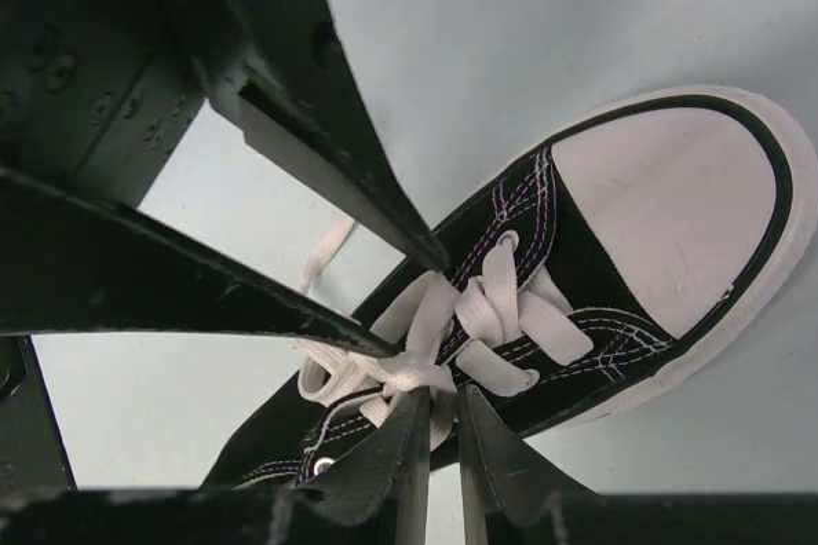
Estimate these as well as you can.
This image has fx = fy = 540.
Counting only the direction the gripper points, the shoe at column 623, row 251 is ahead of the jaw tips by 2.6cm.
The side-to-side move that centers the gripper on the shoe is 4.8cm right.
